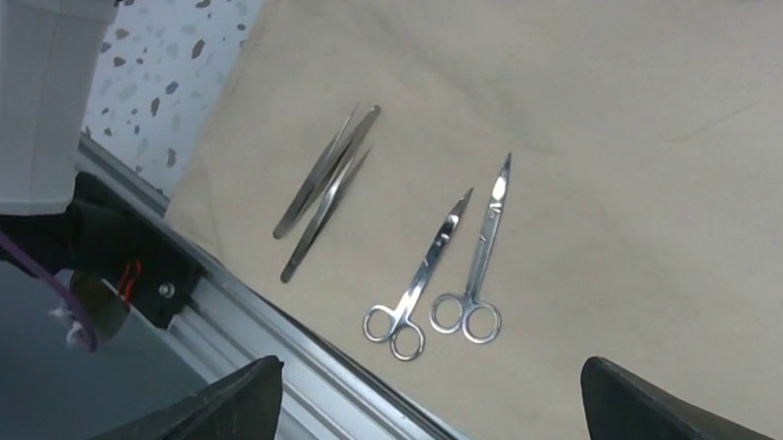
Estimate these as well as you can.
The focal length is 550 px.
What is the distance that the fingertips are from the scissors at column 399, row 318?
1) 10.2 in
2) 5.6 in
1
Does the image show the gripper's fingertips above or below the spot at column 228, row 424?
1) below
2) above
2
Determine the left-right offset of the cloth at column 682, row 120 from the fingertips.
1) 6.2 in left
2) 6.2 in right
2
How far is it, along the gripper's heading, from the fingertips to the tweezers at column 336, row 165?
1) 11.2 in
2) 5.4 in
1
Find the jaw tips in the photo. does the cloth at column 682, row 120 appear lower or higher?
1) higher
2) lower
1
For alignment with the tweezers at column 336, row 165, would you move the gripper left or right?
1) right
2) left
2
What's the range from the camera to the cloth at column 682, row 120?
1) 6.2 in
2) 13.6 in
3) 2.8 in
2
